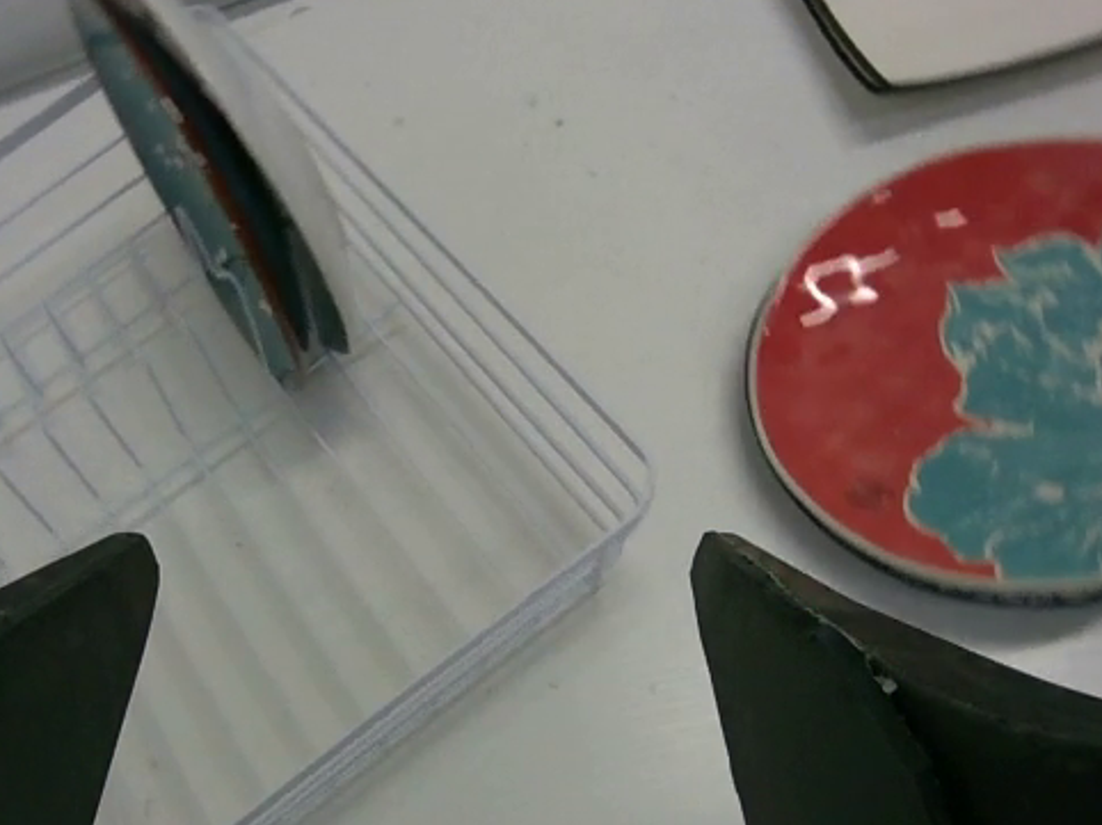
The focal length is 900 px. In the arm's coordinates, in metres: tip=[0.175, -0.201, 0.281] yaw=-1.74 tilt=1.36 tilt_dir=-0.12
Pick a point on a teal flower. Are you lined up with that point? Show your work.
Teal flower: pixel (1057, 490)
Where the gripper would land if lowered straight down: (578, 775)
Error right in the picture ~ 0.213 m
Error up in the picture ~ 0.105 m
Picture right, in the arm's axes = (cos(yaw), sin(yaw)) = (cos(-1.74), sin(-1.74)) = (-0.168, -0.986)
Picture up, in the arm's axes = (-sin(yaw), cos(yaw)) = (0.986, -0.168)
Move = error right * picture right + error up * picture up = 0.213 * (-0.168, -0.986) + 0.105 * (0.986, -0.168) = (0.068, -0.228) m
New position = tip + move = (0.175, -0.201) + (0.068, -0.228) = (0.243, -0.429) m
Distance to move = sqrt(0.068**2 + (-0.228)**2) = 0.238 m
Lined up (within 0.02 m)? 0.238 >= 0.02, so no
